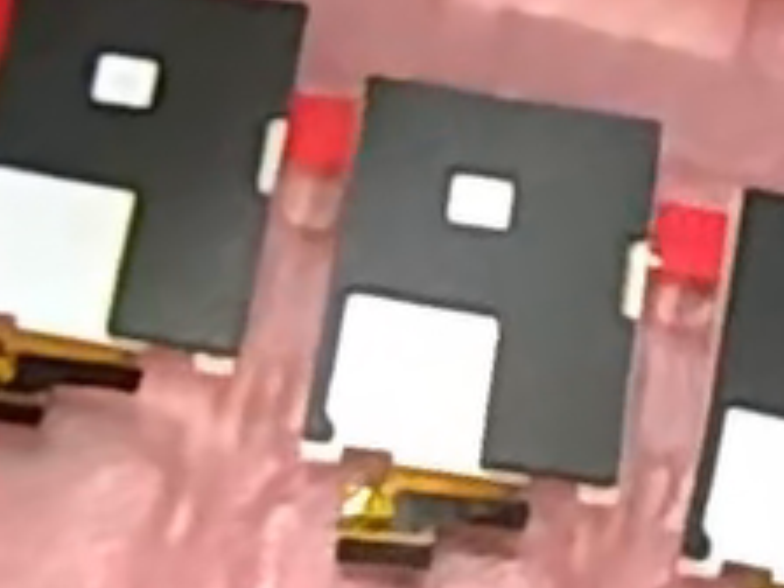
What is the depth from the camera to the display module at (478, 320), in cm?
24.6
